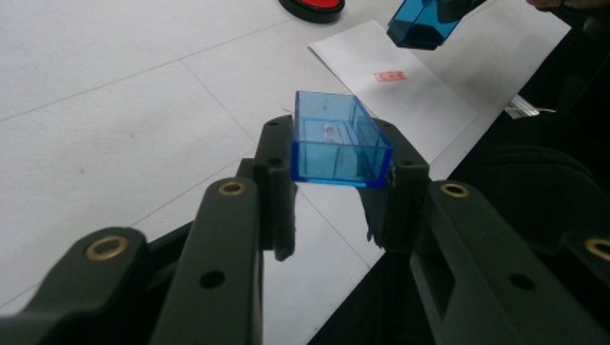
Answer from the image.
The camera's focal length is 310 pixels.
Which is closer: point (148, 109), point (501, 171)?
point (148, 109)

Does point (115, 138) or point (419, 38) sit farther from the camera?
point (419, 38)

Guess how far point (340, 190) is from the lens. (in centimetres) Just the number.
21.7

